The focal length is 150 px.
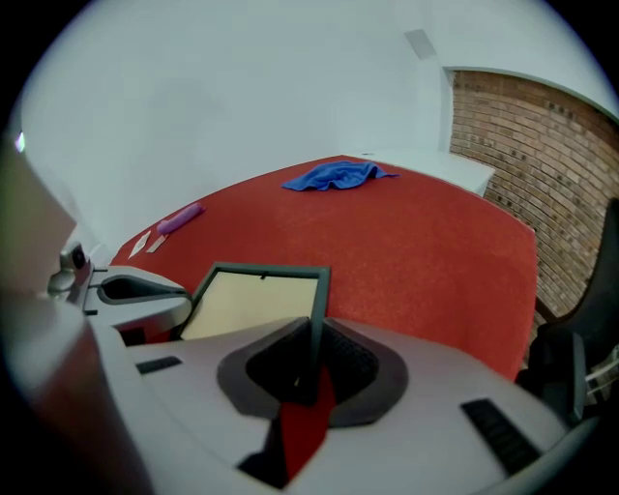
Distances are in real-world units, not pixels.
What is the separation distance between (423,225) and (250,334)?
0.248 metres

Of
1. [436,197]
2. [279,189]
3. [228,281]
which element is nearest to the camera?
[228,281]

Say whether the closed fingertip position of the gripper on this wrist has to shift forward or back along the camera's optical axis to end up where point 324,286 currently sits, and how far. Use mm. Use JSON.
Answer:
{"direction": "forward", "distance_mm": 28}

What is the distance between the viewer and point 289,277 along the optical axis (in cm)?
14.6

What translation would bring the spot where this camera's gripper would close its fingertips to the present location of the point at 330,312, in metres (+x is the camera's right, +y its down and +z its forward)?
(0.022, 0.007, 0.018)

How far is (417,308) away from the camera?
0.360ft

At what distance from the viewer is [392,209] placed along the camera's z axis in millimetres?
233

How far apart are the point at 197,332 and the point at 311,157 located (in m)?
0.735

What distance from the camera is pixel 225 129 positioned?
42.0cm

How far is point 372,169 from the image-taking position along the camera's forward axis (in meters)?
0.330

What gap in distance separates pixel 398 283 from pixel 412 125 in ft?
4.066

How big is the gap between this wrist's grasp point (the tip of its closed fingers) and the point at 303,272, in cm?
4.6

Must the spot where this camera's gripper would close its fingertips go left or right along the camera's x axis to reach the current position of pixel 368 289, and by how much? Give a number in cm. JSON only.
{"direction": "right", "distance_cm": 6.1}

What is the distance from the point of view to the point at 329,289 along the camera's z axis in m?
0.141

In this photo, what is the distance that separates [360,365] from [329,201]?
26.7cm

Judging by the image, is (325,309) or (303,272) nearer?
(325,309)

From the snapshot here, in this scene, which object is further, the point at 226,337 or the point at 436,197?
the point at 436,197

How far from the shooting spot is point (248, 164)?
535 millimetres

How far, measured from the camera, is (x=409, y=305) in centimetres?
11.4

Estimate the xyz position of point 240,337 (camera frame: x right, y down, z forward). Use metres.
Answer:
(-0.039, 0.049, 0.066)

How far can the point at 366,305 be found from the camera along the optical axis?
12.3 centimetres

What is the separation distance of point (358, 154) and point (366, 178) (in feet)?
1.385

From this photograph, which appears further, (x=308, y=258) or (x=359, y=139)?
(x=359, y=139)

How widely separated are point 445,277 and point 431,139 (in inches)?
50.58

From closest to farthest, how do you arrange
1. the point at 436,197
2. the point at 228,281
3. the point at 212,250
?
the point at 228,281 → the point at 212,250 → the point at 436,197

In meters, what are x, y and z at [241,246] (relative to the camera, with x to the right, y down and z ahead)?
(-0.114, 0.000, 0.217)

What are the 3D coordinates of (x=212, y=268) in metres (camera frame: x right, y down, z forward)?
(-0.126, 0.028, 0.160)
